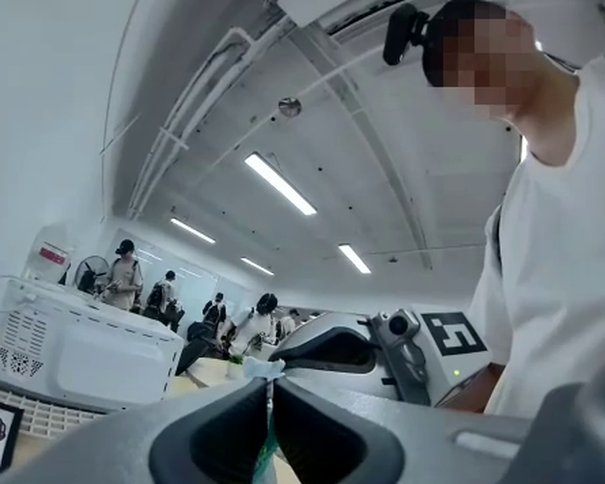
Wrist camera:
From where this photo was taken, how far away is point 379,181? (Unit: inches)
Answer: 127.4 in from the camera.
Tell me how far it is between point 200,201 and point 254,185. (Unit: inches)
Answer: Best guess: 70.6 in.
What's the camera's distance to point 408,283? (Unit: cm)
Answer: Estimated at 470.9 cm.
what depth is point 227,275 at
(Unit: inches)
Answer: Roughly 213.9 in from the viewpoint.
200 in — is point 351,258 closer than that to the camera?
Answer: yep
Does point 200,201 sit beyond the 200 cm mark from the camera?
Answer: yep
